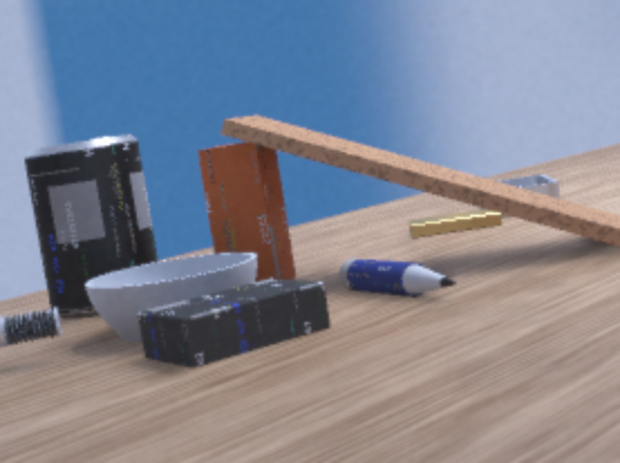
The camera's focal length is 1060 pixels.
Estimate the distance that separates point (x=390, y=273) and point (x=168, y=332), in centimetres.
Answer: 13.7 cm.
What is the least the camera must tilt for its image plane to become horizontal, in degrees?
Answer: 84 degrees.
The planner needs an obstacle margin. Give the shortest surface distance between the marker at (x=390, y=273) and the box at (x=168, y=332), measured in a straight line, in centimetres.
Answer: 5.7 cm.
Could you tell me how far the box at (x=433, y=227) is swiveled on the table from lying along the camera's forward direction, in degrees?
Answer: 85 degrees.
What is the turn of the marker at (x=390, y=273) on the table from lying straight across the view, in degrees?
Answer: 59 degrees.
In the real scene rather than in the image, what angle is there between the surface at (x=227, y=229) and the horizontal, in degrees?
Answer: 90 degrees.
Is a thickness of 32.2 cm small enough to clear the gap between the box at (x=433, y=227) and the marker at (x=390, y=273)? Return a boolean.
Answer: False
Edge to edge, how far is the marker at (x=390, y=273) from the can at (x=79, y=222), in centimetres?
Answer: 13.8 cm.
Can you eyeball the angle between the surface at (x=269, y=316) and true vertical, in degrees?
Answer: 0 degrees.
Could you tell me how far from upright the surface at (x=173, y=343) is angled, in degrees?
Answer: 0 degrees.
